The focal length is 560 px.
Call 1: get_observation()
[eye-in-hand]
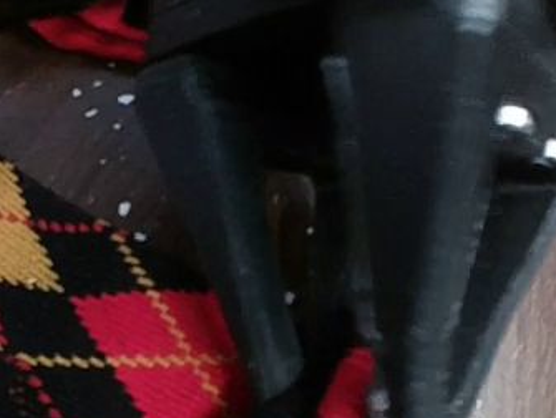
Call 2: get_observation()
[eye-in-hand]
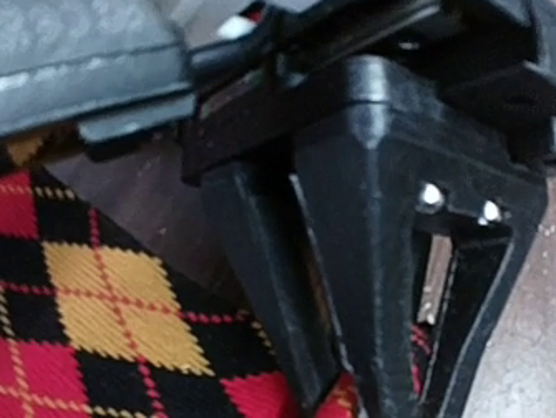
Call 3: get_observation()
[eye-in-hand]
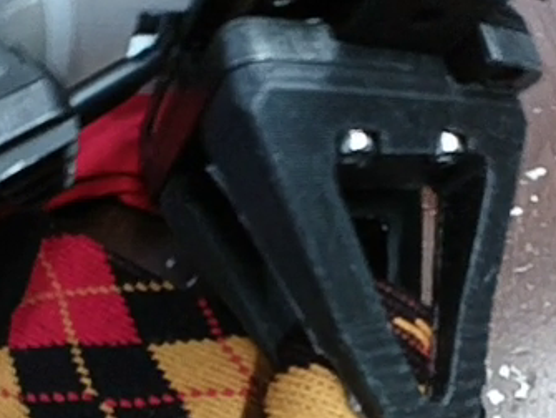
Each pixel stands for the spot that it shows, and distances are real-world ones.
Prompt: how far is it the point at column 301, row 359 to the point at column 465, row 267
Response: 36 millimetres

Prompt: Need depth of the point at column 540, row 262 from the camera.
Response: 157 millimetres

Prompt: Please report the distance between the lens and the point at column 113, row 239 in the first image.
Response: 130 millimetres

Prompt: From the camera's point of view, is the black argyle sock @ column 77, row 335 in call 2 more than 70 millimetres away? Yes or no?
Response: yes

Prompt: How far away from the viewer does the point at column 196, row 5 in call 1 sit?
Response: 93 millimetres

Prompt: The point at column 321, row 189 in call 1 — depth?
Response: 135 millimetres

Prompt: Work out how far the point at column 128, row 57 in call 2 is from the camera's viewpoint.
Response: 77 millimetres

